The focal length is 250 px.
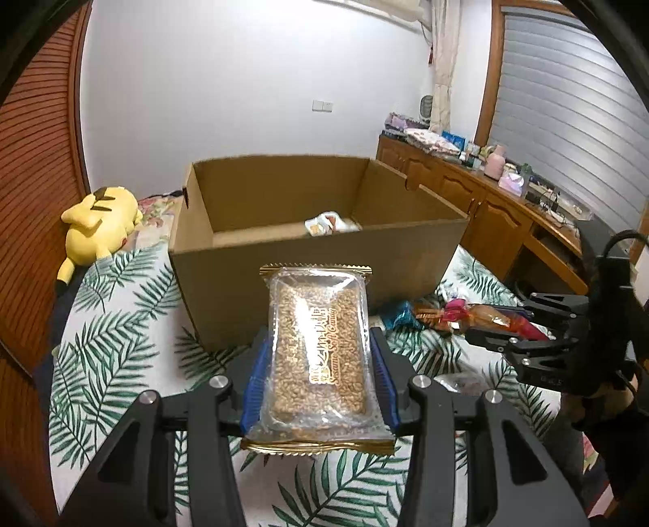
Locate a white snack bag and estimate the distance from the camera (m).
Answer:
(329,222), 0.411 m

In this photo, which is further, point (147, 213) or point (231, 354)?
point (147, 213)

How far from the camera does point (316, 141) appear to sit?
1.895 meters

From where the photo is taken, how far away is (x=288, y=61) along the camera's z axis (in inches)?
53.56

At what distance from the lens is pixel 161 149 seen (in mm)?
1428

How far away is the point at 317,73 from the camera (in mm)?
1492

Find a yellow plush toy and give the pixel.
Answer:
[101, 219]

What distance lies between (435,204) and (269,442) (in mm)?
319

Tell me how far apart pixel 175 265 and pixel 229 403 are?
0.114 metres

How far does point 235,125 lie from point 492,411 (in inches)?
79.08

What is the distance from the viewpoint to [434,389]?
71mm

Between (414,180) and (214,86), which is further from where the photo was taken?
(414,180)

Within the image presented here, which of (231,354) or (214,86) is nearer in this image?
(231,354)

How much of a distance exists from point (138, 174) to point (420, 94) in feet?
8.516

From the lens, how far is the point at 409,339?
26.5 cm

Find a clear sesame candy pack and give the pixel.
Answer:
[320, 348]

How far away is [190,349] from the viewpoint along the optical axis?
218 millimetres

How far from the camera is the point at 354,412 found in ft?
0.279

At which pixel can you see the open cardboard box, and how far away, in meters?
[237,283], 0.178 meters

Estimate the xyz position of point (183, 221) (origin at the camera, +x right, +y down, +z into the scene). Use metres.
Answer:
(-0.123, -0.042, 0.196)

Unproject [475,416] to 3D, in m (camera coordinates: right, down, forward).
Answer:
(0.052, 0.050, 0.062)
